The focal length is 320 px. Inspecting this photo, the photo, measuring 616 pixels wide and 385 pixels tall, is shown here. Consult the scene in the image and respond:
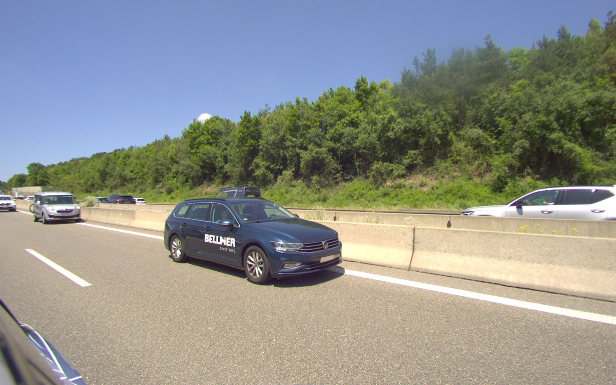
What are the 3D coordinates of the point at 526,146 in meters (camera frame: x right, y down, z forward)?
(19.20, -3.77, 27.54)

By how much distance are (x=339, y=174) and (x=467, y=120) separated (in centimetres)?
1802

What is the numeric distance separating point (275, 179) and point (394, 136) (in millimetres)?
23693

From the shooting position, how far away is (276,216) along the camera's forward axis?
731cm

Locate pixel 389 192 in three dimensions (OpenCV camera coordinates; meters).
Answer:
(9.88, 0.11, 36.51)

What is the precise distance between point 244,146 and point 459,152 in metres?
33.5

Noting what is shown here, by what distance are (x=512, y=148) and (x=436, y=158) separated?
8918mm

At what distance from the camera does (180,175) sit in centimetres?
7093

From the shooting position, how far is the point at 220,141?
63628mm

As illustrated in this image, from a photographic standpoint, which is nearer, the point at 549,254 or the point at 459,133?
the point at 549,254

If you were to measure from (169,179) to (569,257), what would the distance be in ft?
251

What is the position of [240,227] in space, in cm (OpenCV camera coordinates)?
(-114, 64, 582)

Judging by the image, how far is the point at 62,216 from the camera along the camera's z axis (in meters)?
18.7

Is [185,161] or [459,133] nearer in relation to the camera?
[459,133]

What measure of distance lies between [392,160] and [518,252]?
1389 inches

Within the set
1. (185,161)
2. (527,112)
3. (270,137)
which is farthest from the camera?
(185,161)

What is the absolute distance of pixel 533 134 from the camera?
29.1 meters

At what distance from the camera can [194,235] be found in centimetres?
665

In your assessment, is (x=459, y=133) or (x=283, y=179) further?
(x=283, y=179)

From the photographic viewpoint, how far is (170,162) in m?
75.1

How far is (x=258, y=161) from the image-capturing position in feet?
176

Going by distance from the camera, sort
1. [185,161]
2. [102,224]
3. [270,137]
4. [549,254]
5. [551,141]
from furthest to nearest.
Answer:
[185,161], [270,137], [551,141], [102,224], [549,254]

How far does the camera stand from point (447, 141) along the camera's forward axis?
122 ft
